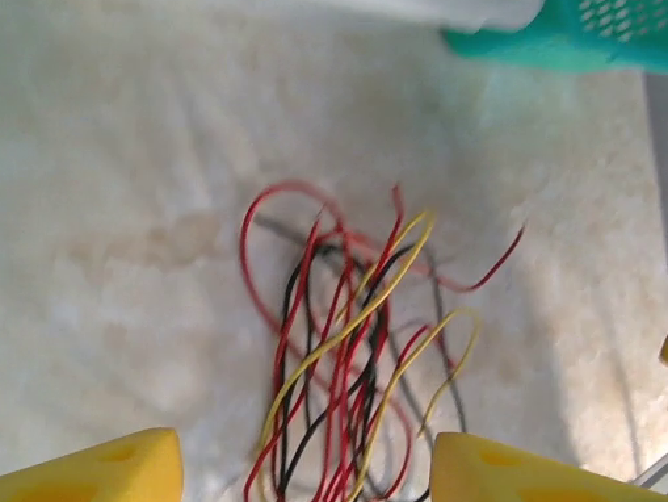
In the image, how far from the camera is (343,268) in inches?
12.39

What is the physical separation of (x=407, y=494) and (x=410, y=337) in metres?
0.101

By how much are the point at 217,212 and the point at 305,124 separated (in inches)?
3.21

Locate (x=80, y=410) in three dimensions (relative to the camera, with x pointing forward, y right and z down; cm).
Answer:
(21.6, -11.1, 7.0)

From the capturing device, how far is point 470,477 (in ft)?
0.245

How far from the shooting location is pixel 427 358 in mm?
354

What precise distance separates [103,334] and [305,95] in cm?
17.9

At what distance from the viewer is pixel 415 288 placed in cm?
35.4

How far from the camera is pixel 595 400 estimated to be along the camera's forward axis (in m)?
0.490

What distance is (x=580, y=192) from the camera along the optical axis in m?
0.509

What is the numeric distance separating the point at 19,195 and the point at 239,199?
10.6 centimetres

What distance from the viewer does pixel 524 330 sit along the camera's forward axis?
0.429 meters

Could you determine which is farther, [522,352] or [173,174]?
[522,352]

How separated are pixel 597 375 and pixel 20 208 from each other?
49.6cm

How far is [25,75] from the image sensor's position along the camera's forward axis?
21.7 centimetres

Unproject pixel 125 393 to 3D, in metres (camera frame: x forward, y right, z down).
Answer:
(0.229, -0.096, 0.065)

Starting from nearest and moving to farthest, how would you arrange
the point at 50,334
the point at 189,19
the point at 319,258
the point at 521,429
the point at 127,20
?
the point at 50,334 < the point at 127,20 < the point at 189,19 < the point at 319,258 < the point at 521,429

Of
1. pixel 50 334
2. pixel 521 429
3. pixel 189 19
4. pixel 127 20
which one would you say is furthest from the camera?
pixel 521 429

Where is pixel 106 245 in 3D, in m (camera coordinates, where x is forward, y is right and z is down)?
(0.231, -0.104, -0.003)

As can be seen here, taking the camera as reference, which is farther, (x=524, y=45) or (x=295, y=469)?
(x=524, y=45)

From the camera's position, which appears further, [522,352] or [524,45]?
[522,352]

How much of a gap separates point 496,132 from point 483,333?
16.4 cm

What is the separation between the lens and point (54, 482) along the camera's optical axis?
0.068 metres
